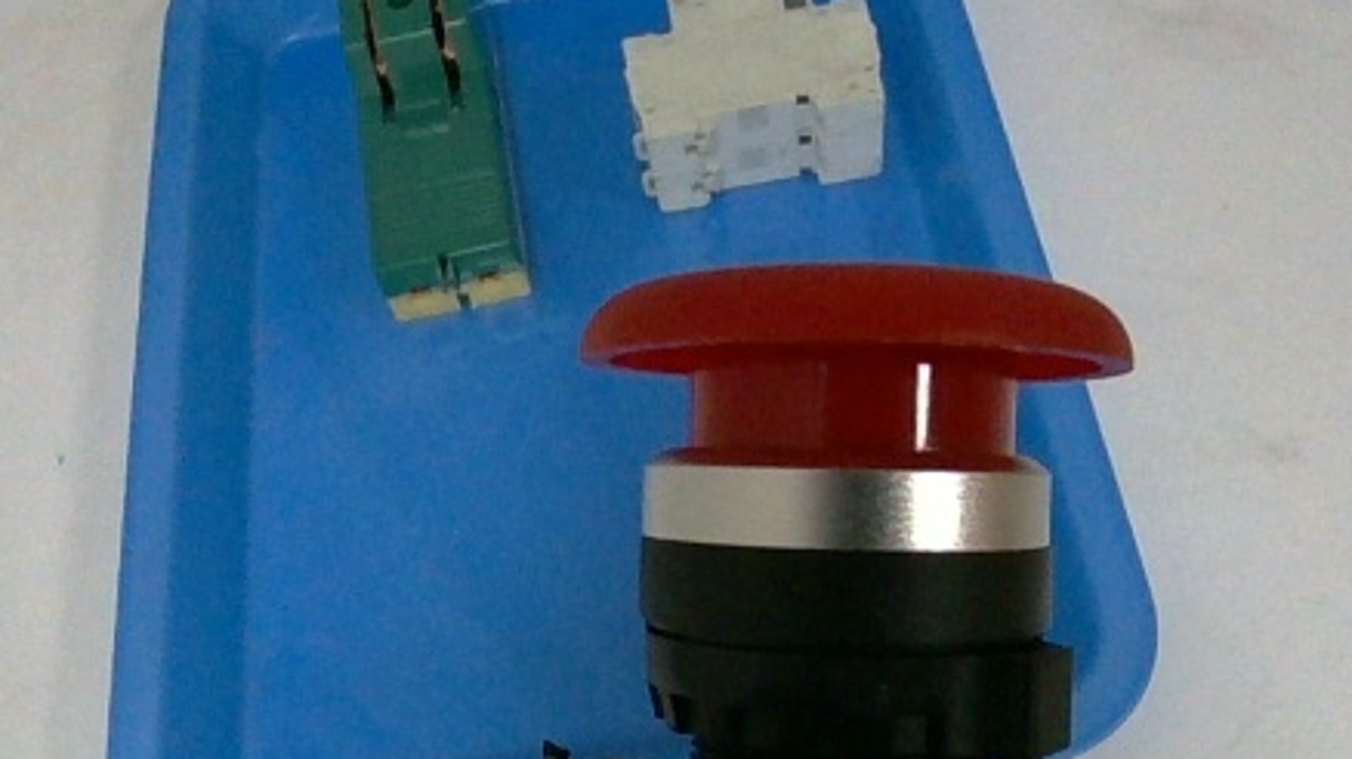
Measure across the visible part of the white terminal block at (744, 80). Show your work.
Actual size ≈ 7.4 cm
Edges: (633, 99), (876, 58)
Size in pixels = √((876 − 633)² + (99 − 58)²) = 246 px
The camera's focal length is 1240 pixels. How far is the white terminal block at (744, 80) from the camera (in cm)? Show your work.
Distance = focal length × actual size / size in pixels = 1240 × 7.4 / 246 = 37.3 cm
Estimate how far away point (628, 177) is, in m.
0.407
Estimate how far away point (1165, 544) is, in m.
0.340
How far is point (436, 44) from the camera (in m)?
0.383
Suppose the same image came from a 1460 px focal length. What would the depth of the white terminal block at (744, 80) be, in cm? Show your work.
Distance = focal length × actual size / size in pixels = 1460 × 7.4 / 246 = 43.9 cm
